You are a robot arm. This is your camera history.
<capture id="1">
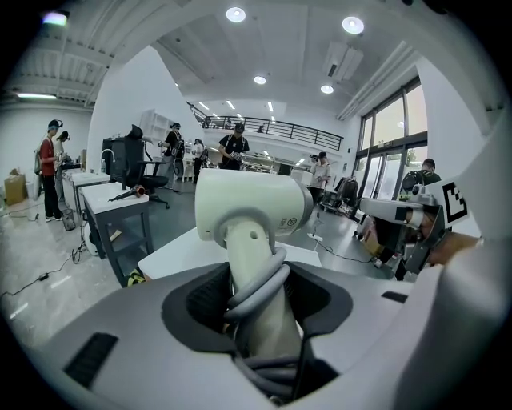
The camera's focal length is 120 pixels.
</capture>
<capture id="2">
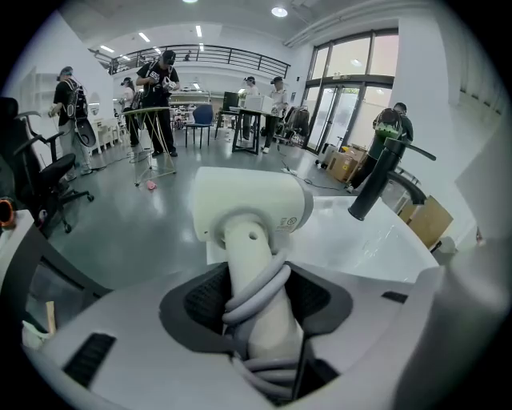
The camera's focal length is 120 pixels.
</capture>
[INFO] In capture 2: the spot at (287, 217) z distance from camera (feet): 0.4
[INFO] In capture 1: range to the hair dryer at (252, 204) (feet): 0.3
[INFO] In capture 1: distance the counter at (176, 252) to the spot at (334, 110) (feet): 25.0
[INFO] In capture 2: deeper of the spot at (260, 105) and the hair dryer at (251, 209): spot at (260, 105)
